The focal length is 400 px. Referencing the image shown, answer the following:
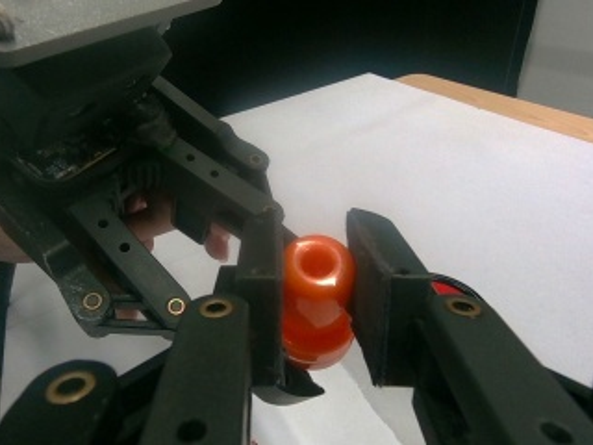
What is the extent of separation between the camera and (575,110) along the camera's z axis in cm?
150.1

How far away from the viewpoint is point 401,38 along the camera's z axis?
1142 mm

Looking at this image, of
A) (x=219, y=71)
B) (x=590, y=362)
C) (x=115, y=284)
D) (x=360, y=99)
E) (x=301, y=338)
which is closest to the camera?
(x=301, y=338)

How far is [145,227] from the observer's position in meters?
0.179

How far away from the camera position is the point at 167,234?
326 mm

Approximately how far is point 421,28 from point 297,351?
50.37 inches

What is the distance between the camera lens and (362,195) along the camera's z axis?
0.346 metres

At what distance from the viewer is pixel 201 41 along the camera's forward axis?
0.813 meters

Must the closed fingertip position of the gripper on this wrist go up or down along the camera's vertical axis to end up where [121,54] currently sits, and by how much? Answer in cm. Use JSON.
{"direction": "up", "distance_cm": 5.8}

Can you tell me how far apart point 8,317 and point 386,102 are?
1.458 ft

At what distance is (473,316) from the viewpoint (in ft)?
0.211

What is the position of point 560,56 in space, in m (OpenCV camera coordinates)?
(0.938, -0.590, 1.463)

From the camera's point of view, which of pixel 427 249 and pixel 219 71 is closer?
pixel 427 249

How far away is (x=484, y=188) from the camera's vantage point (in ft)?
1.101

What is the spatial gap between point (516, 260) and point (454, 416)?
0.774 feet

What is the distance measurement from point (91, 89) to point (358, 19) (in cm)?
105.4

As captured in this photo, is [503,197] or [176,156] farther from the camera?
[503,197]

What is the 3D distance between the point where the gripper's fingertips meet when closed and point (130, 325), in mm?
69

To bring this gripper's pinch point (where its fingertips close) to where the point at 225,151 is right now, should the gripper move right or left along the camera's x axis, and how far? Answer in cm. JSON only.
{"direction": "left", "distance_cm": 3.5}

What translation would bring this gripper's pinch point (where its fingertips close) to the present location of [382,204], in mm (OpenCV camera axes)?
(66, -21, 218)

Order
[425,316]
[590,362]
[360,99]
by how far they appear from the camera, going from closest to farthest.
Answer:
[425,316]
[590,362]
[360,99]

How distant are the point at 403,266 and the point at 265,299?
2.5 centimetres

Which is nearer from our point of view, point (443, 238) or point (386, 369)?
point (386, 369)

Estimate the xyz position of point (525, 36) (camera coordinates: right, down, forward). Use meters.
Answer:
(0.818, -0.667, 1.467)

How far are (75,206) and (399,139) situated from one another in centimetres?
35.0

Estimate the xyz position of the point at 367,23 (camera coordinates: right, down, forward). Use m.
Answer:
(0.185, -0.519, 1.052)

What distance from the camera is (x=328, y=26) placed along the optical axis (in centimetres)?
98.3
